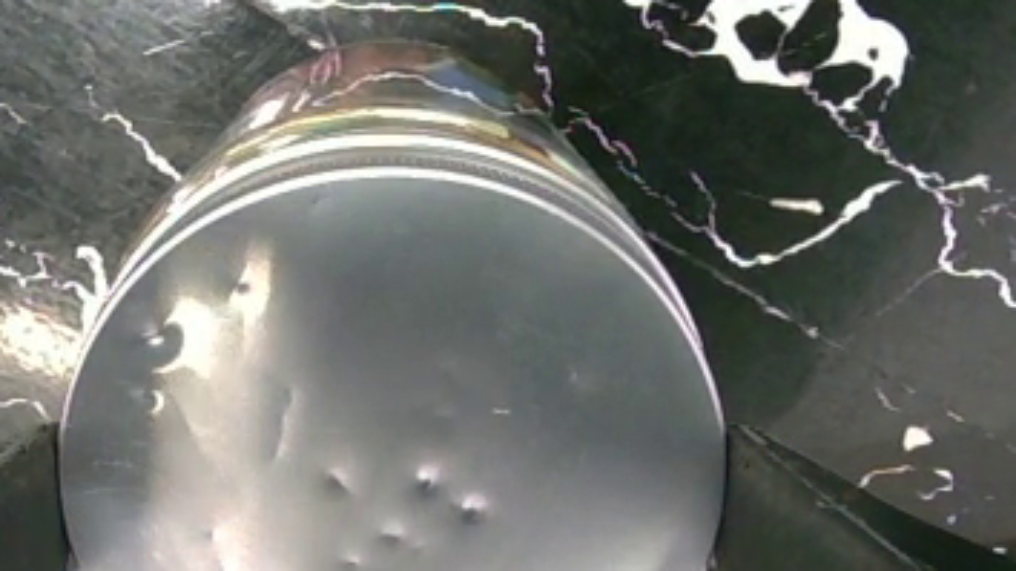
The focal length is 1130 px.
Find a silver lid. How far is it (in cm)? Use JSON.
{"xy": [397, 431], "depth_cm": 13.6}
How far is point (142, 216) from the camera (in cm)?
24.4
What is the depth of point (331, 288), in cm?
13.1
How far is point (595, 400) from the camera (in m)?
0.136
